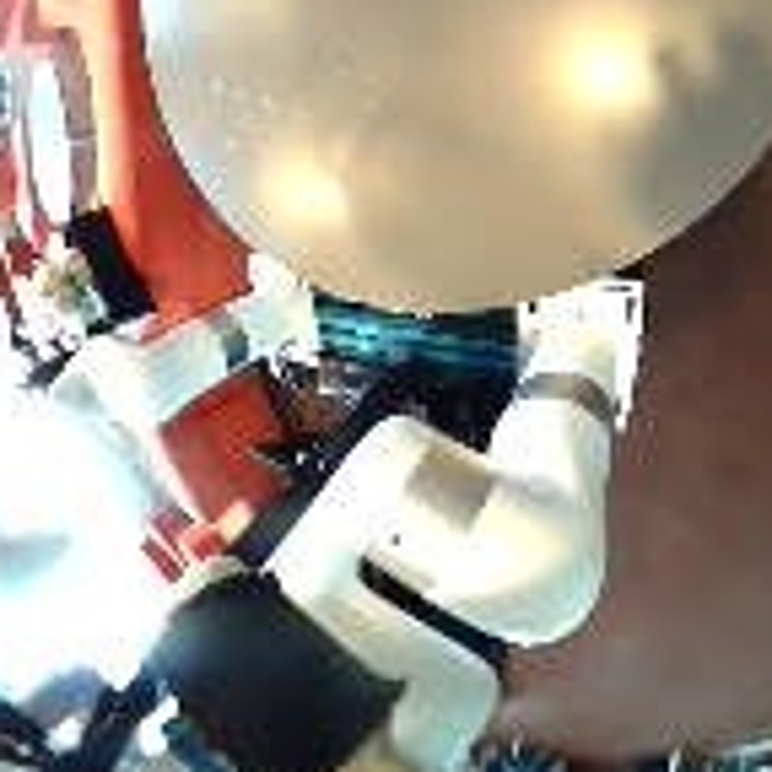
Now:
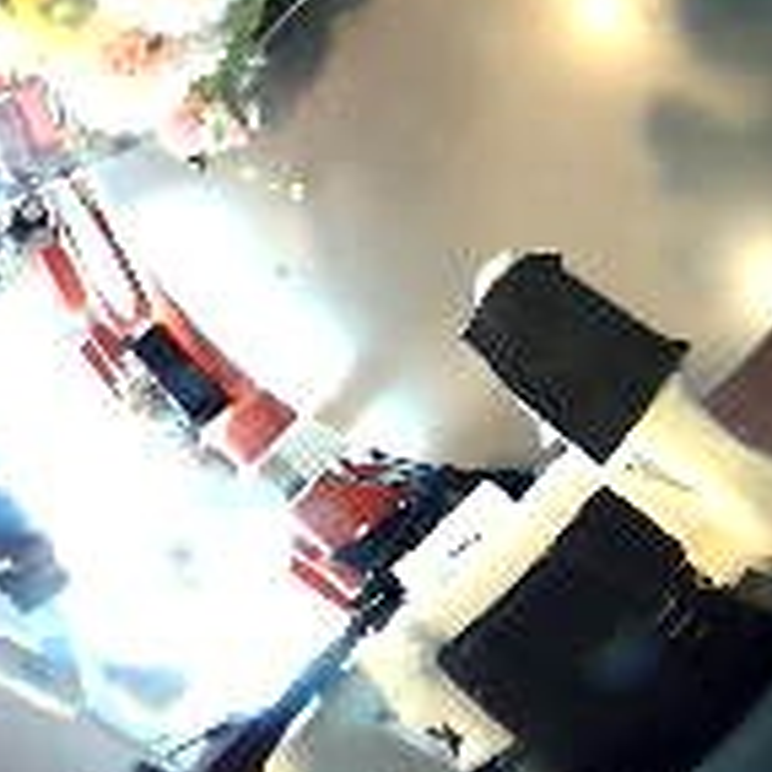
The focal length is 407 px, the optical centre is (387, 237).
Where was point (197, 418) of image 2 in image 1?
[114, 310]
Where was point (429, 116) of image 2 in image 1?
out of view
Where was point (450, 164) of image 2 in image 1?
out of view
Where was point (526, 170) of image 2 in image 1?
out of view
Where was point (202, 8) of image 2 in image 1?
out of view
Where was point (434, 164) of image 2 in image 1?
out of view
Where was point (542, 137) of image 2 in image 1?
out of view
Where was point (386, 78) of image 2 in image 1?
out of view
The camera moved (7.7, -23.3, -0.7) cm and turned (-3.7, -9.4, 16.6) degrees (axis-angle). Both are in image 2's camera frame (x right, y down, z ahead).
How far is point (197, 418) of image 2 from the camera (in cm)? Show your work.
In image 1: (114, 310)
Lens distortion: too large to triangulate
Estimated depth: about 110.1 cm
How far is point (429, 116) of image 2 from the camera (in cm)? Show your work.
In image 1: out of view, so can't triangulate
Estimated depth: about 23.6 cm
